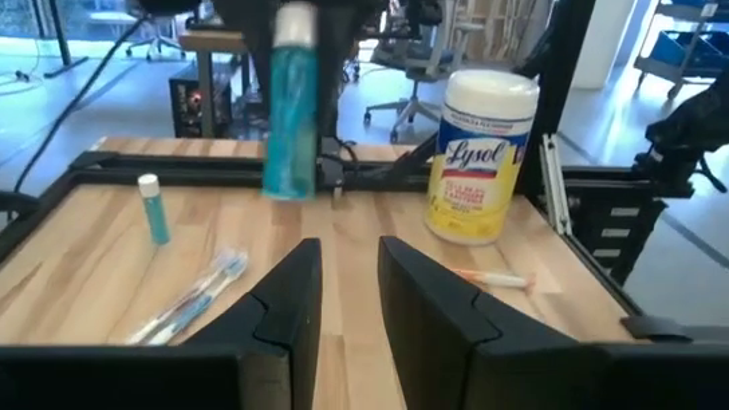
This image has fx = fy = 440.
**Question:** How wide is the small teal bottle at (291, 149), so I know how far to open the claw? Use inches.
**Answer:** 0.8 in

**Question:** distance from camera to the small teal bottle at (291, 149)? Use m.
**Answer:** 0.196 m

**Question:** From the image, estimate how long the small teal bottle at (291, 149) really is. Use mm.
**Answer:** 92 mm

